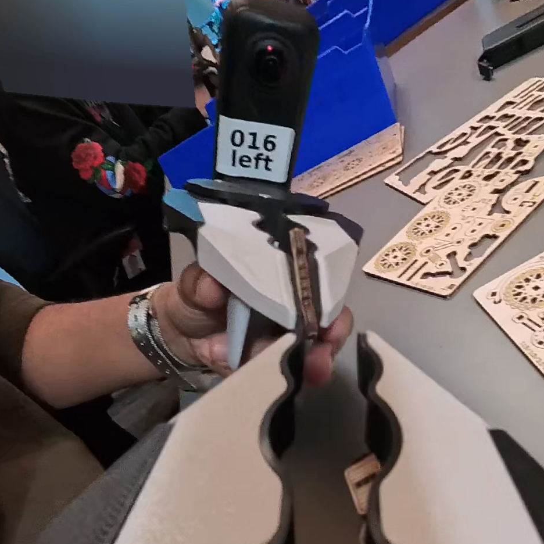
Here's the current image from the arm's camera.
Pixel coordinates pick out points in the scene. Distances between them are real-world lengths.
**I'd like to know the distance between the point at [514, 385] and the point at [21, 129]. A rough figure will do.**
111cm

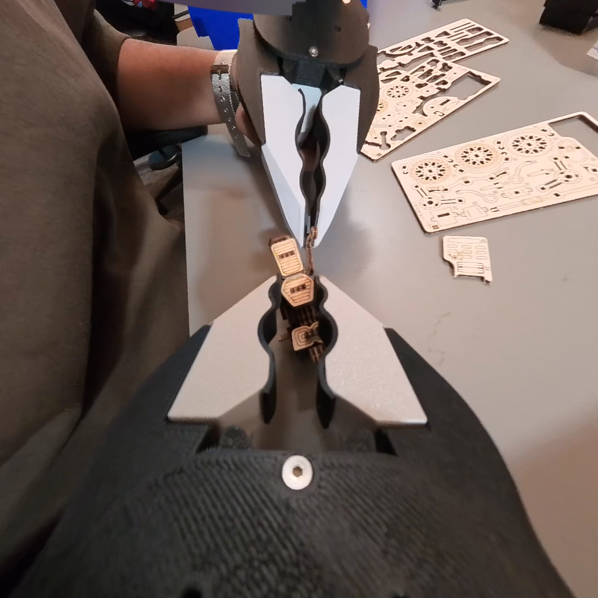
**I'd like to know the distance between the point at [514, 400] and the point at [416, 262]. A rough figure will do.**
10cm

